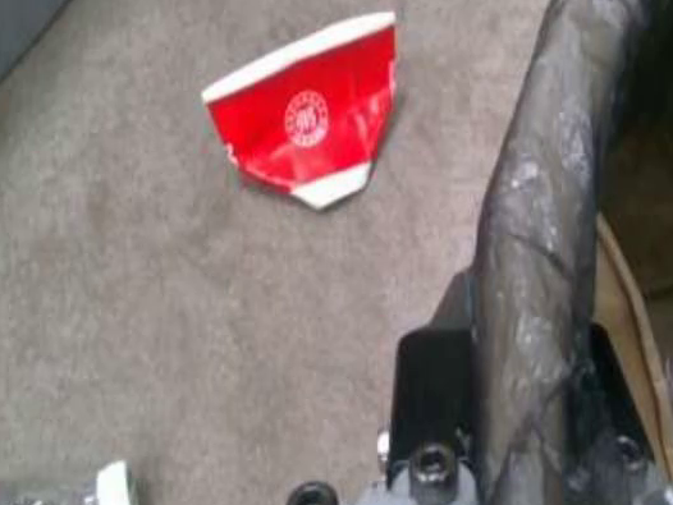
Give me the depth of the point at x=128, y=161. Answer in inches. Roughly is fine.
The camera is 23 inches from the point at x=128, y=161.

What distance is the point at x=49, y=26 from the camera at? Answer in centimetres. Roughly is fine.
Around 68 centimetres.

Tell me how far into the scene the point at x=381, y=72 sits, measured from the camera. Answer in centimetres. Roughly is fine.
Maybe 54 centimetres.

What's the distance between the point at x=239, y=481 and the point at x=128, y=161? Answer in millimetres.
Approximately 258 millimetres.

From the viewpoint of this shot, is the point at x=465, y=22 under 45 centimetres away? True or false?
False

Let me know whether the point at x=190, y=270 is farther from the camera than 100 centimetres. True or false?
False

